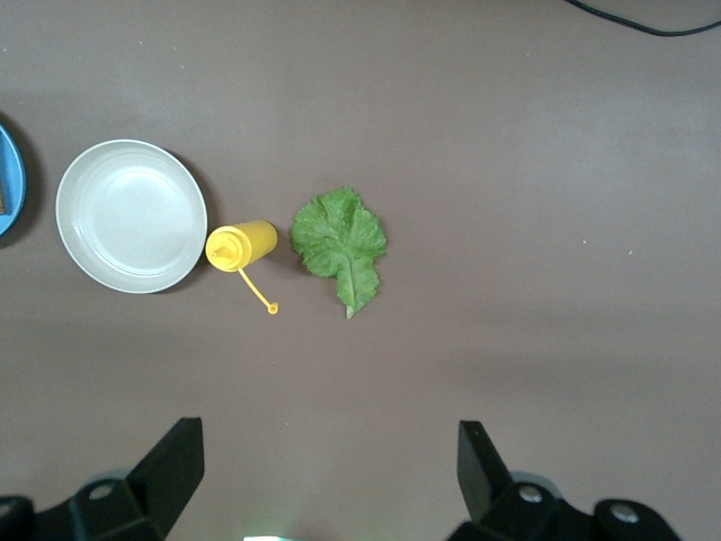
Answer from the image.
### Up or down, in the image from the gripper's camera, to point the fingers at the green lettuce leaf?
up

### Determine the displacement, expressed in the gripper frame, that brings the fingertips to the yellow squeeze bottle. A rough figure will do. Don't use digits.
left four inches, then up two inches, then forward eleven inches

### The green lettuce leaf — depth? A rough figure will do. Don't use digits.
twenty-two inches

